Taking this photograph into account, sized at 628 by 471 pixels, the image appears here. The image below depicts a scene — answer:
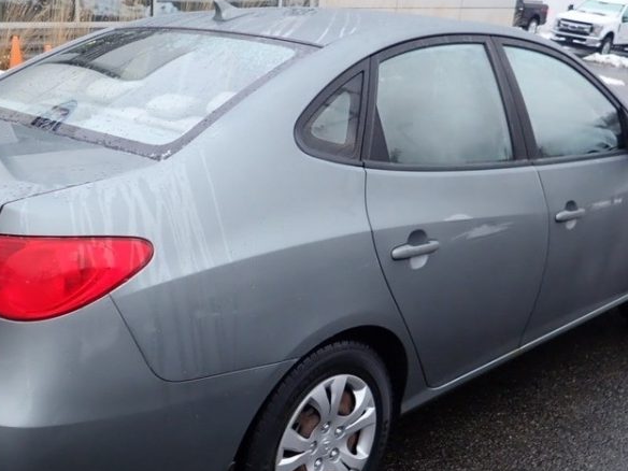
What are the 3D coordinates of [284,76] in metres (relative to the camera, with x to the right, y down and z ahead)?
(-0.10, -0.50, 2.48)

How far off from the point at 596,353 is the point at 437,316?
6.17ft

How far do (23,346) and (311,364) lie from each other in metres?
0.86

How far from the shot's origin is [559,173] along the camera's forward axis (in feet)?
10.9

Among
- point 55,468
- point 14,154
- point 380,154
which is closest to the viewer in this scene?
point 55,468

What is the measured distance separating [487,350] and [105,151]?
1.75 metres

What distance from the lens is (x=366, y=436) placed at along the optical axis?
266 centimetres

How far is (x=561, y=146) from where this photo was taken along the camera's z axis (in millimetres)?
3457

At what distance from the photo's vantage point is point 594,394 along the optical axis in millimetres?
3828

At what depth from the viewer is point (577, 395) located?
381cm

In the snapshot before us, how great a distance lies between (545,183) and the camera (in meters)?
3.25

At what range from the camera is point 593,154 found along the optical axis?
3611 millimetres

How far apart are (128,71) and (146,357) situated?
4.14 feet

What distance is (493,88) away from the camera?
10.5 ft

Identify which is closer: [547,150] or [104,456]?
[104,456]

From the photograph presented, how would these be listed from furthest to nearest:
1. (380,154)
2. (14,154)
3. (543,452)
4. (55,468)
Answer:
(543,452), (380,154), (14,154), (55,468)

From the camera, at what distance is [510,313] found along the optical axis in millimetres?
3180

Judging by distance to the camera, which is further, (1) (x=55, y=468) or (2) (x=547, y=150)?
(2) (x=547, y=150)

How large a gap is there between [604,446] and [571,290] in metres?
0.67

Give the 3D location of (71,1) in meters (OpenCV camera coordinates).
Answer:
(-3.91, -3.77, 12.37)

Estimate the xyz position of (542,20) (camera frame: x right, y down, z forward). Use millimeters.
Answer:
(9162, -8649, 32536)

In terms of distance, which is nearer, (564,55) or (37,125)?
(37,125)

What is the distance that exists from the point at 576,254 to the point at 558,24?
23.9m
